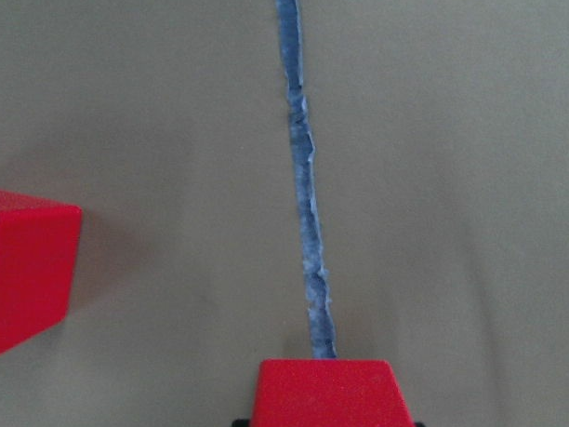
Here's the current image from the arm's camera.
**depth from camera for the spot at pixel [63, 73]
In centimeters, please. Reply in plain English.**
The z-distance from the camera to the spot at pixel [63, 73] is 17.5 centimeters.

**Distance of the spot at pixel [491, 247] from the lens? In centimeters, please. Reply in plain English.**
Measured from the camera, the spot at pixel [491, 247] is 16.9 centimeters away.

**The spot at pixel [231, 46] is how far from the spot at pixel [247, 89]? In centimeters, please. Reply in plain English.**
Going straight from the spot at pixel [247, 89] to the spot at pixel [231, 46] covers 1.8 centimeters.

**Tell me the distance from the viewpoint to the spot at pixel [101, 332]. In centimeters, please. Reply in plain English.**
The distance from the camera to the spot at pixel [101, 332] is 18.1 centimeters.

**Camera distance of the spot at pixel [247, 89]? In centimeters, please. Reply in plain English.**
The spot at pixel [247, 89] lies at roughly 17.1 centimeters from the camera.

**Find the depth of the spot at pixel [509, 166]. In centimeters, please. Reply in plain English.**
The spot at pixel [509, 166] lies at roughly 16.6 centimeters from the camera.

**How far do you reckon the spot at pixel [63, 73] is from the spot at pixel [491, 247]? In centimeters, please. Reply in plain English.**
distance from the spot at pixel [63, 73] to the spot at pixel [491, 247] is roughly 18.5 centimeters

